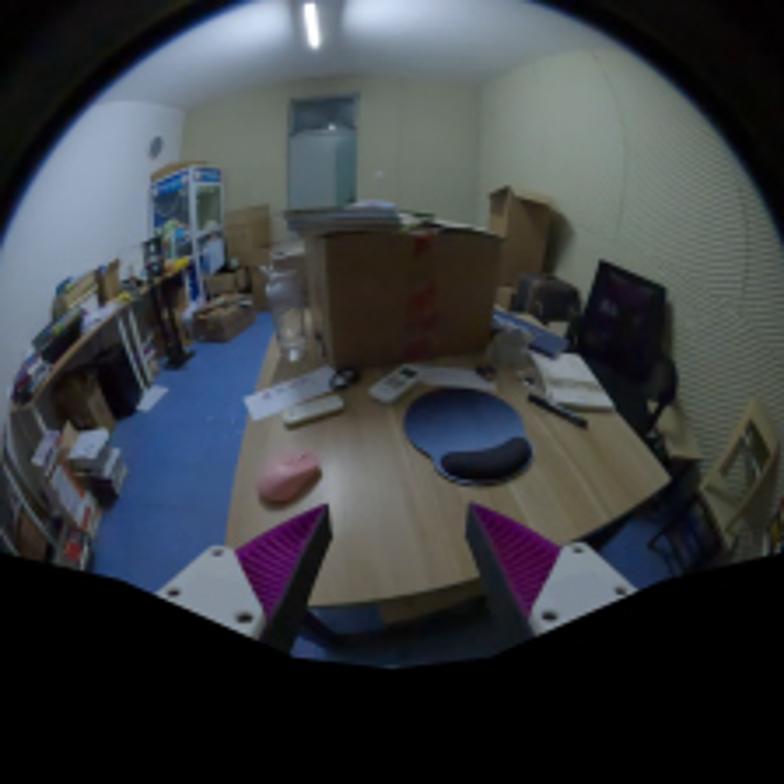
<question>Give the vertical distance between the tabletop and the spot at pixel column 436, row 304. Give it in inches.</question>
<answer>Its height is 5.7 inches.</answer>
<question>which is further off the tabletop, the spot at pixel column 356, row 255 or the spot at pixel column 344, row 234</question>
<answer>The spot at pixel column 344, row 234 is higher.</answer>
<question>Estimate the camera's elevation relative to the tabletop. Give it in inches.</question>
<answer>The camera is at 14.5 inches.</answer>
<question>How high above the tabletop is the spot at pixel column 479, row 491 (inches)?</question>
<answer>Its height is 0.0 inches.</answer>
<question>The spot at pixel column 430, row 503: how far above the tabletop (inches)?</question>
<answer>Its height is 0.0 inches.</answer>
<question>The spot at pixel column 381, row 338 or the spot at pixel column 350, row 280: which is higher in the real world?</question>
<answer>The spot at pixel column 350, row 280 is higher.</answer>
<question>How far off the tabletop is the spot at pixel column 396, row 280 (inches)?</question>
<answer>Its height is 8.2 inches.</answer>
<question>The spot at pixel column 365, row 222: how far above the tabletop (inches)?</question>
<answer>Its height is 13.0 inches.</answer>
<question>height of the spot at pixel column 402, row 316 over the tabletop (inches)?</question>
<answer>Its height is 4.9 inches.</answer>
